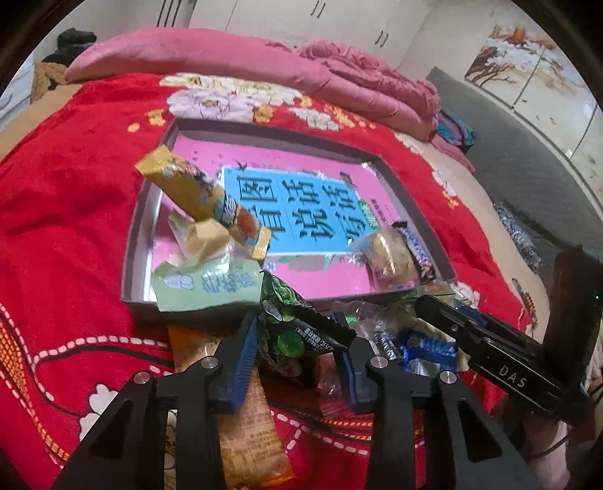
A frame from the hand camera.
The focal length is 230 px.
Prompt: How far from the spot at pixel (174, 95) is the spot at pixel (366, 149)? (in mm)
Response: 347 millimetres.

Prompt: Going by depth from the camera, is the spot at pixel (340, 271) the nearer one relative to the spot at pixel (415, 175)? Reply YES or NO.
Response: YES.

Prompt: What's the depth to the spot at pixel (172, 254)? (in mm)
Response: 151 millimetres.

Prompt: Compare the depth of the spot at pixel (366, 149) and the spot at pixel (136, 173); which is closer to the camera?
Response: The spot at pixel (136, 173).

